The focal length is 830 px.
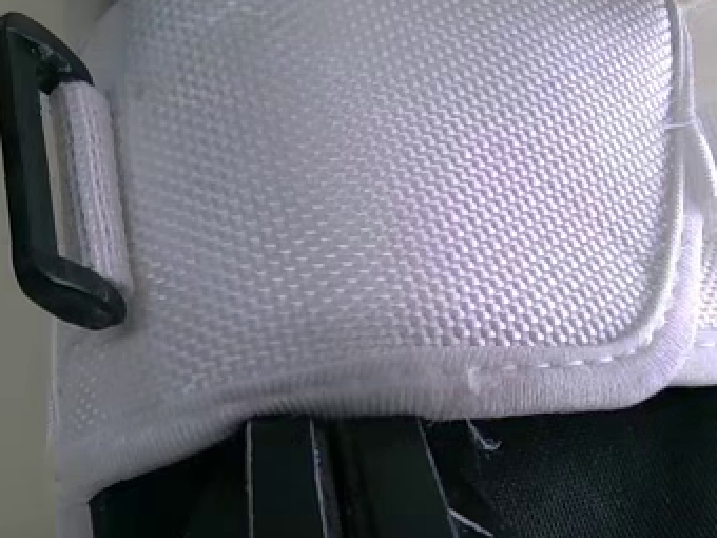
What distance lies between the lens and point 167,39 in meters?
0.101

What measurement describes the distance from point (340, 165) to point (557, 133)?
3.0 cm

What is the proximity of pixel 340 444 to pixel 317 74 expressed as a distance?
0.045 meters

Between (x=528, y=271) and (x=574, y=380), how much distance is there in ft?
0.041

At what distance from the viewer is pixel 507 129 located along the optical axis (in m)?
0.102

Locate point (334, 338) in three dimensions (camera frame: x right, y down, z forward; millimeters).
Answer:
(-2, 7, 79)

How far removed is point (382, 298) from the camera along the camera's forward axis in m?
0.081

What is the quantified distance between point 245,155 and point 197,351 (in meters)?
0.024

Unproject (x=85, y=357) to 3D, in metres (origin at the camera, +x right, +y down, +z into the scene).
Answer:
(-0.030, 0.010, 0.087)

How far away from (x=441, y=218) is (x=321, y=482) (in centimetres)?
3.4

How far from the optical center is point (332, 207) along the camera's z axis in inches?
3.45

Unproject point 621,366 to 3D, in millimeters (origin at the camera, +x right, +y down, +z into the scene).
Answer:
(28, 11, 91)

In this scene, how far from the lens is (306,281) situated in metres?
0.082

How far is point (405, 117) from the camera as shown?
97 mm

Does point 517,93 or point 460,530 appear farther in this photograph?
point 517,93

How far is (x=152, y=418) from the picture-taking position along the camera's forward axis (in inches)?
3.15

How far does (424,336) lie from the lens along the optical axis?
8.0cm

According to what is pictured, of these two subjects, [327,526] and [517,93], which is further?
[517,93]

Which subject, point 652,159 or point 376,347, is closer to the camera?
point 376,347

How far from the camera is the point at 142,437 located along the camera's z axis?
80 mm

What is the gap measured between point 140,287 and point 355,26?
4.2 cm
